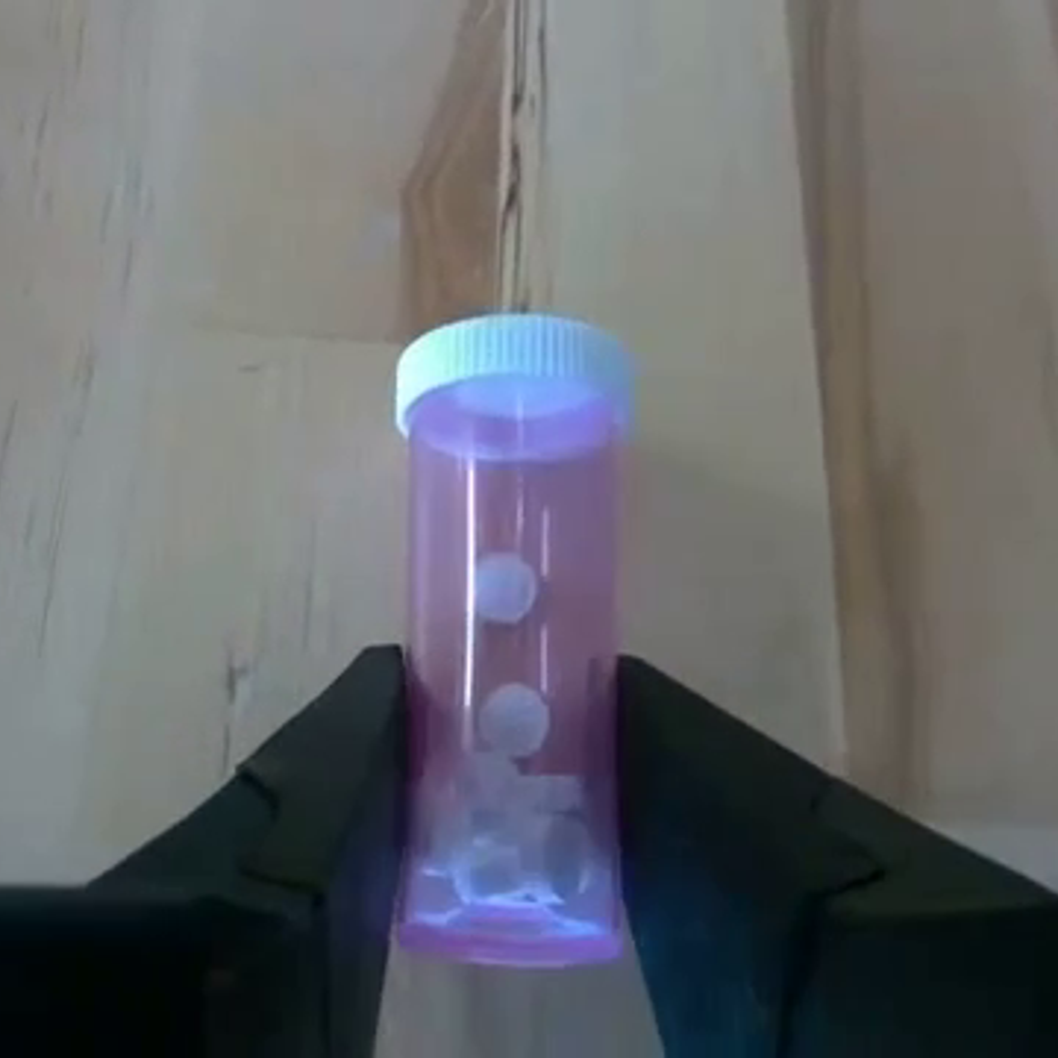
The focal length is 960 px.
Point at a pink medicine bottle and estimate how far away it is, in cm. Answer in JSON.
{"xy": [512, 380], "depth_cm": 9.6}
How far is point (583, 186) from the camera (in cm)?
12.5
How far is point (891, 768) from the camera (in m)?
0.105
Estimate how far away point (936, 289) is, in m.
0.124
